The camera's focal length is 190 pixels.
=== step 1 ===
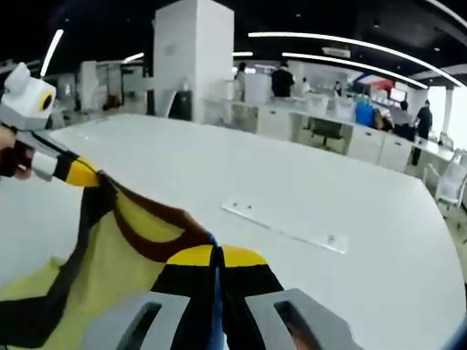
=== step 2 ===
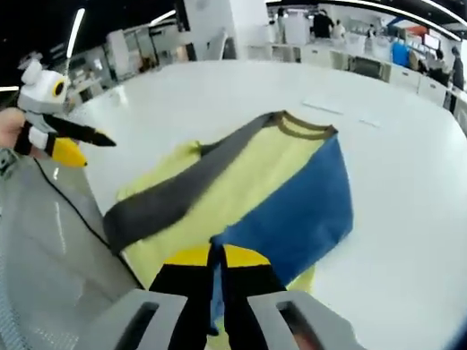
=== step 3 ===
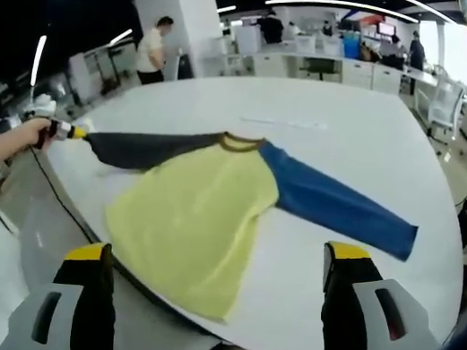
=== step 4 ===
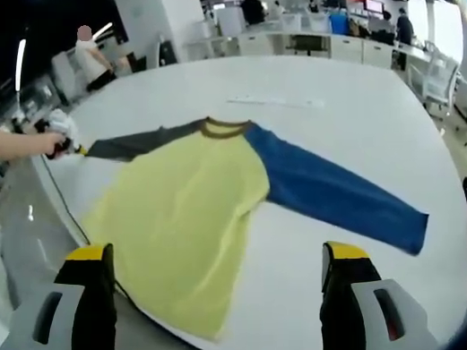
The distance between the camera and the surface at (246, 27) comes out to 2.32 metres.
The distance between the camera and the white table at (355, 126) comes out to 0.39 metres.
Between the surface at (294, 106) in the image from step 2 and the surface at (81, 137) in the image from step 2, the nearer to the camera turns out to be the surface at (81, 137) in the image from step 2.
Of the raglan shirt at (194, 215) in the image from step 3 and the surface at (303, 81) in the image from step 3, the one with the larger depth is the surface at (303, 81) in the image from step 3.
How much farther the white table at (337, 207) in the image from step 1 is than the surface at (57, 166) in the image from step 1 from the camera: 0.29 metres.
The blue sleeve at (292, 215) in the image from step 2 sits 0.24 metres from the camera.
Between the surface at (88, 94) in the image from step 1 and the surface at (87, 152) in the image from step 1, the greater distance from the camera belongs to the surface at (88, 94) in the image from step 1.
